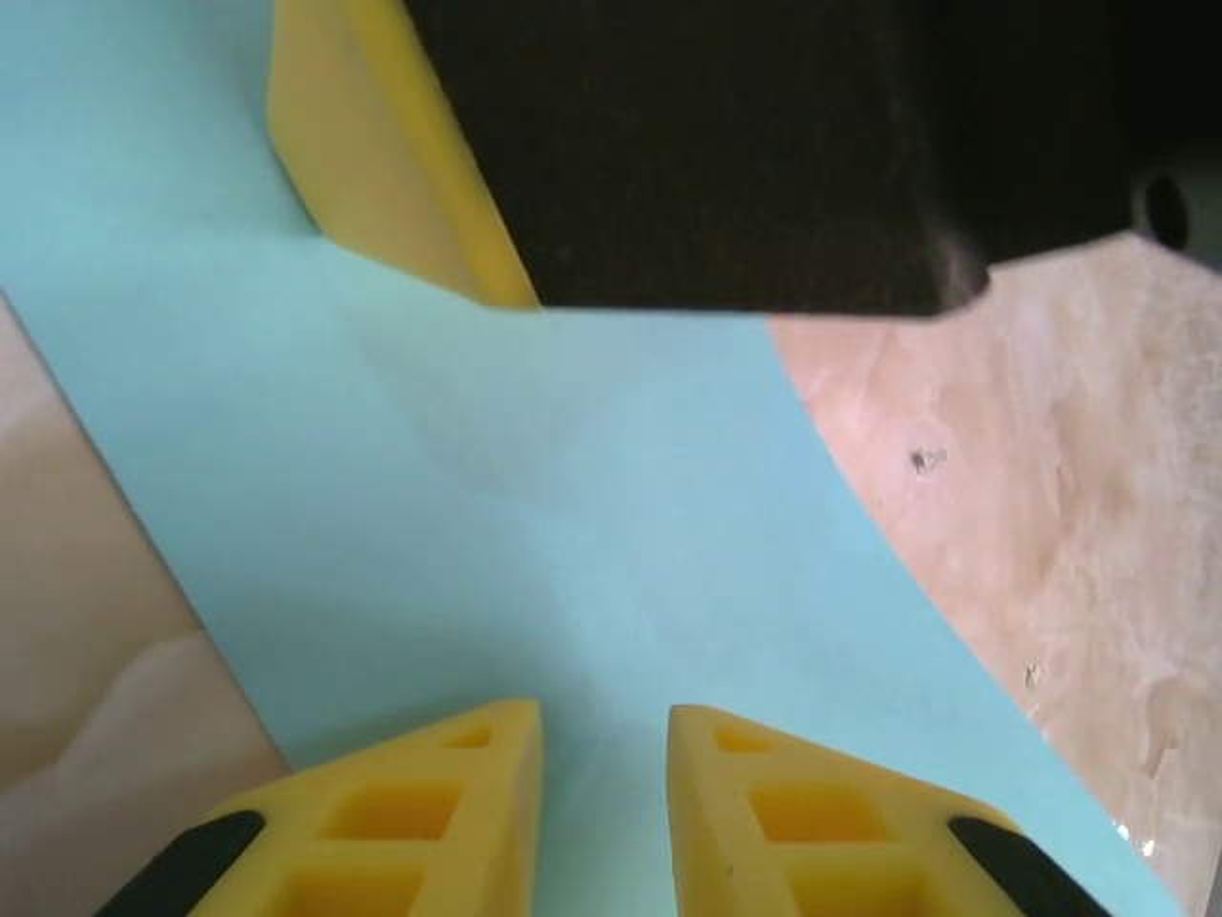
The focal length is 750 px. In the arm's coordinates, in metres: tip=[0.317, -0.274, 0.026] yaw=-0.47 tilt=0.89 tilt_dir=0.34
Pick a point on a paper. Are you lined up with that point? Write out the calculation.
Paper: pixel (575, 518)
Spot straight below the gripper: (552, 725)
Offset right in the image ≈ 0.003 m
Offset up in the image ≈ 0.028 m
Image right, in the arm's axes = (cos(yaw), sin(yaw)) = (cos(-0.47), sin(-0.47)) = (0.892, -0.453)
Image up, in the arm's axes = (-sin(yaw), cos(yaw)) = (0.453, 0.892)
Move = offset right · image right + offset up · image up = 0.003 · (0.892, -0.453) + 0.028 · (0.453, 0.892) = (0.015, 0.024) m
New position = tip + move = (0.317, -0.274) + (0.015, 0.024) = (0.332, -0.250) m
Length of the move = √(0.015² + 0.024²) = 0.028 m
Lined up (within 0.02 m)? 0.028 ≥ 0.02, so no
